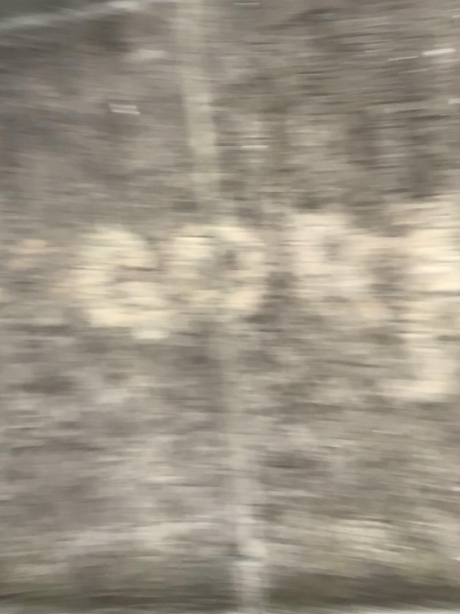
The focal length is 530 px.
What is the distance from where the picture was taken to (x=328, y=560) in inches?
77.9

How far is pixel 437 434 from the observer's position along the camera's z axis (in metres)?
1.96

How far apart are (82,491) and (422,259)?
1554mm

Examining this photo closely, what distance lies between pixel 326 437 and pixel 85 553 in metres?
1.03

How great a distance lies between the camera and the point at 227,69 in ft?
6.45

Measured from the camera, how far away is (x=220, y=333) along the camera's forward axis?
199 centimetres

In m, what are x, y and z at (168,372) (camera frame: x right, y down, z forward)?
(-0.23, 0.25, 2.00)

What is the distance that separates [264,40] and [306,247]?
78 cm

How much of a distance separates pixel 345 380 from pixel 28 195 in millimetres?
1396

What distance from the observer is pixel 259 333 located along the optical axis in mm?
1980

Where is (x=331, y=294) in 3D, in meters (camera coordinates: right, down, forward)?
(0.38, -0.05, 1.97)

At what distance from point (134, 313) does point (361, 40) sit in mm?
1320

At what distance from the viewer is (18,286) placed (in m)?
2.04

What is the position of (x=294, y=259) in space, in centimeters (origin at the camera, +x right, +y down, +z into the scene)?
(24, -18, 197)

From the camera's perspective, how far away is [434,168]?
1949mm

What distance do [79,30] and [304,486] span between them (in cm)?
191

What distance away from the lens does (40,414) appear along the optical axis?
2.04m

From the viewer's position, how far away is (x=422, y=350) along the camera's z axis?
77.1 inches
